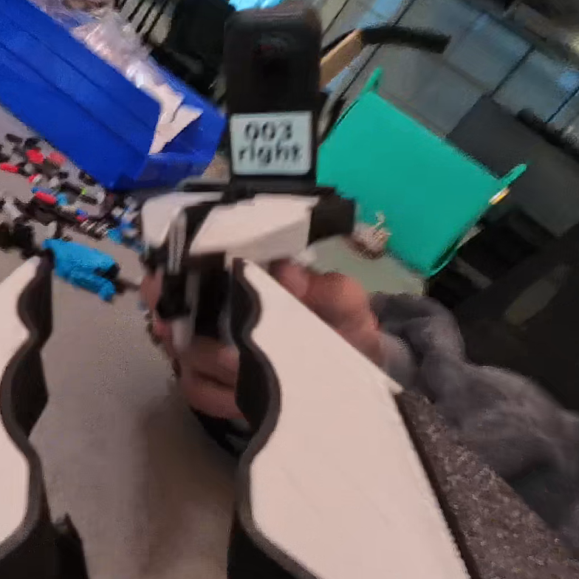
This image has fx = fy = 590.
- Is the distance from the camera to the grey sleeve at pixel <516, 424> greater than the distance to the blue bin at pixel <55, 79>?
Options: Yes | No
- No
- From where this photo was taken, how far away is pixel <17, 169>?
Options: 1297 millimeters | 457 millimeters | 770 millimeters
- 457 millimeters
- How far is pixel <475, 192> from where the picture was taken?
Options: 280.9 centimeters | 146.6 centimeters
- 146.6 centimeters
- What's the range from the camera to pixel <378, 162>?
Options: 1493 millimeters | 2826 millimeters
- 1493 millimeters
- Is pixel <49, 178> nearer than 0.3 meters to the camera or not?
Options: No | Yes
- No
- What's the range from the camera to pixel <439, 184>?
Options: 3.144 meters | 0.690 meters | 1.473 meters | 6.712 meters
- 1.473 meters
